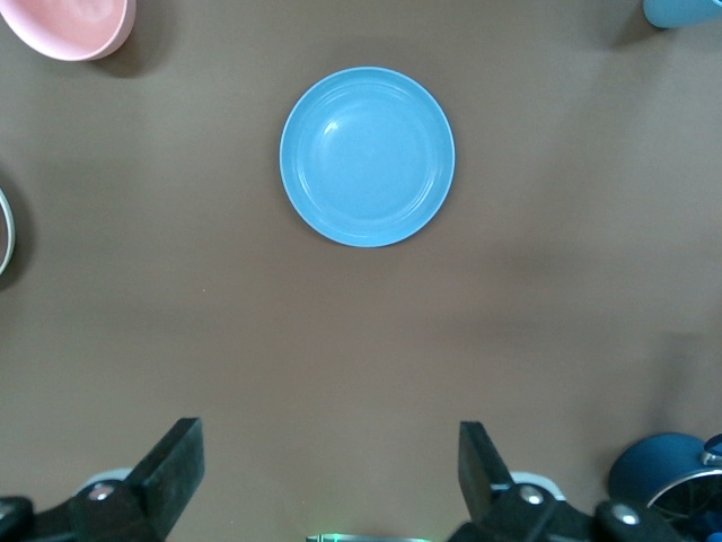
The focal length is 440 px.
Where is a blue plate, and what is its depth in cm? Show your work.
Location: (367, 141)
Edge pixels: (367, 68), (367, 246)
Size in the image = 246 − 68 = 178 px
Actual size ≈ 20.0 cm
Depth = focal length × actual size / size in the image = 440 × 20.0 / 178 = 49.4 cm
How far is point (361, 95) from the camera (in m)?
0.494
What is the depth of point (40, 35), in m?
0.466
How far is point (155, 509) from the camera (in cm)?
11.6
